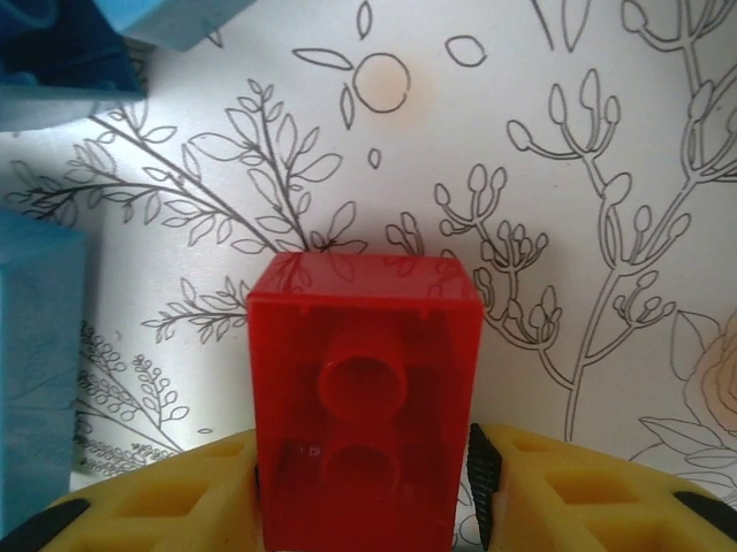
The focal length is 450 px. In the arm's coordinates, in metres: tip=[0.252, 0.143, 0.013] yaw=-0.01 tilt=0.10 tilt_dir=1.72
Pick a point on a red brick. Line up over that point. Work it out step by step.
Red brick: at (364, 392)
Going straight down, the gripper lands at: (377, 446)
Gap right in the image ≈ -0.002 m
Gap up in the image ≈ 0.026 m
Image right, in the arm's axes = (cos(yaw), sin(yaw)) = (cos(-0.01), sin(-0.01)) = (1.000, -0.010)
Image up, in the arm's axes = (-sin(yaw), cos(yaw)) = (0.010, 1.000)
Move = gap right * image right + gap up * image up = -0.002 * (1.000, -0.010) + 0.026 * (0.010, 1.000) = (-0.002, 0.026) m
Goal = tip + move = (0.252, 0.143) + (-0.002, 0.026) = (0.250, 0.169) m
Distance to move = sqrt((-0.002)^2 + 0.026^2) = 0.026 m
Already lined up (within 0.02 m)? 0.026 >= 0.02, so no
